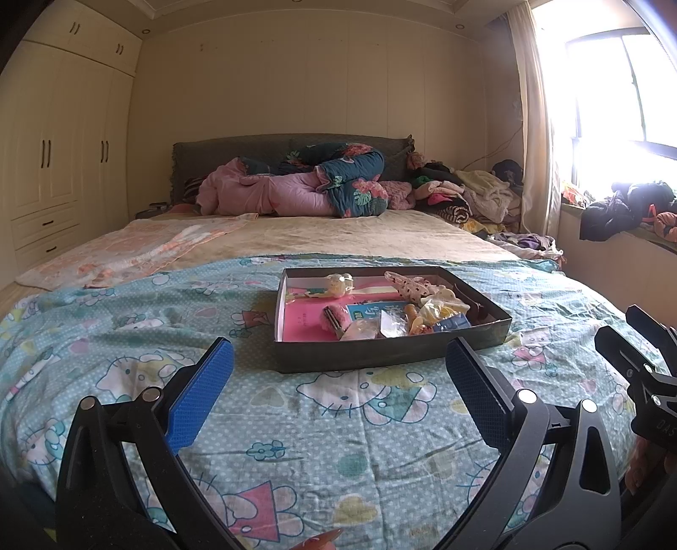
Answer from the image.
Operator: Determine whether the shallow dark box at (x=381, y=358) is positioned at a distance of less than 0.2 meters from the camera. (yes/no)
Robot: no
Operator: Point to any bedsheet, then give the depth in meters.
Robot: (x=339, y=444), 0.17 meters
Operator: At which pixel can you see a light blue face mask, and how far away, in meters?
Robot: I can't find the light blue face mask in this picture.
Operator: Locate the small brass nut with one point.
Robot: The camera can't see the small brass nut from here.
